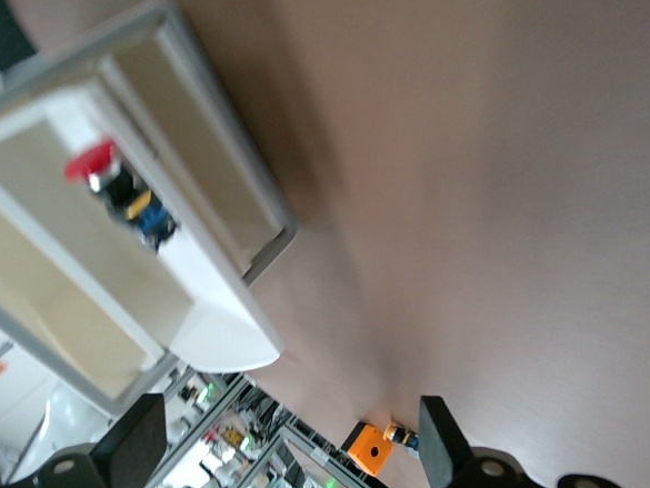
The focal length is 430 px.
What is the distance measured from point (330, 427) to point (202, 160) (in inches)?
38.22

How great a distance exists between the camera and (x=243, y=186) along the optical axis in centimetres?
50.1

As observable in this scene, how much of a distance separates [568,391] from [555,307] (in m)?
0.12

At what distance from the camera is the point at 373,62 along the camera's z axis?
1.001 ft

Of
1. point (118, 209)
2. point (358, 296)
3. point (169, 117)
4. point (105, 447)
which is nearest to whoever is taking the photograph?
point (105, 447)

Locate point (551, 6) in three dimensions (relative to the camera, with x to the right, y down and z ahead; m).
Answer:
(0.112, -0.118, 0.217)

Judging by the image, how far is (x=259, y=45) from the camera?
366 millimetres

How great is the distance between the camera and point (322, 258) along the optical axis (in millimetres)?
554

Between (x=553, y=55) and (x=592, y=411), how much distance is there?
0.34 meters

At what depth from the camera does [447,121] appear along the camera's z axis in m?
0.30

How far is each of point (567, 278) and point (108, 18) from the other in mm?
542

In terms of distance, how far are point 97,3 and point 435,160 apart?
0.43m

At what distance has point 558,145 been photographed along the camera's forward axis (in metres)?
0.26

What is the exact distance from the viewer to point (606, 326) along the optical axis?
0.33 meters

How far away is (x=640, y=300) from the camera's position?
11.55 inches

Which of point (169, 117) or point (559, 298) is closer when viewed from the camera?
point (559, 298)

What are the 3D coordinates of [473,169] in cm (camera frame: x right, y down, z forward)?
(10.6, -5.3, 31.1)

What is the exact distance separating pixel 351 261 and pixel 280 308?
0.32m

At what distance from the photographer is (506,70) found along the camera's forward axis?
0.25 meters

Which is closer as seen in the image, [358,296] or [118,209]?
[118,209]

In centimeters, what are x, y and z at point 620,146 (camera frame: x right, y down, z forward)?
(16.3, -5.4, 23.9)

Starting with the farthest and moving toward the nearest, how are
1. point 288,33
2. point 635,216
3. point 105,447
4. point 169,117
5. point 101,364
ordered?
point 169,117, point 101,364, point 288,33, point 635,216, point 105,447

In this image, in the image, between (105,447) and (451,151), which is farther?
(451,151)
